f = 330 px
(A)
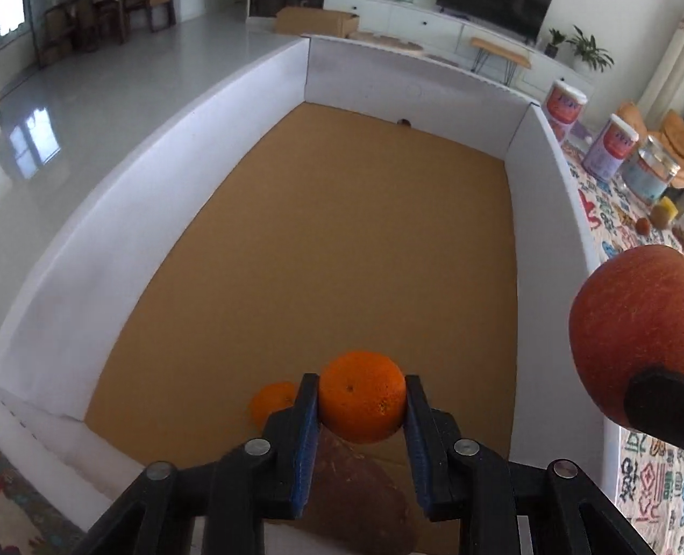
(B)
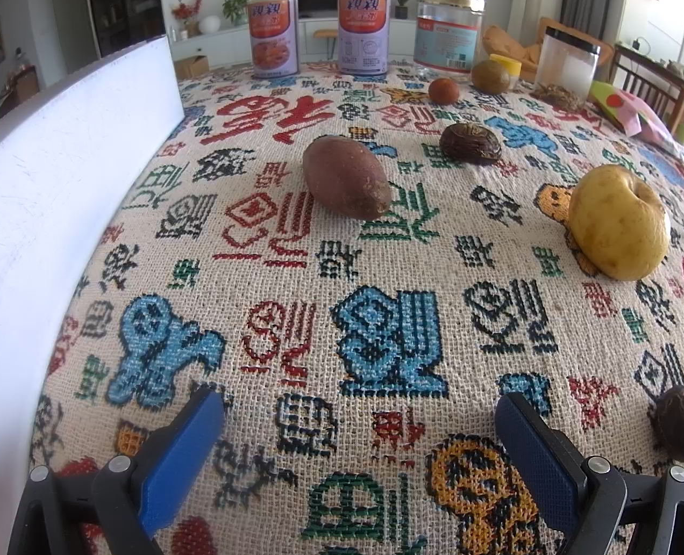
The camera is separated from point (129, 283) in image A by 8 in.
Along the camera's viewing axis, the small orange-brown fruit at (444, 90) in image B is 11 in out.
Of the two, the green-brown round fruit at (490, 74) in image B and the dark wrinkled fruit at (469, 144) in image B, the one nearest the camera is the dark wrinkled fruit.
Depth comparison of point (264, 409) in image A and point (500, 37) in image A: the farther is point (500, 37) in image A.
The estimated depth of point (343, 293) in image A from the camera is 9 in.
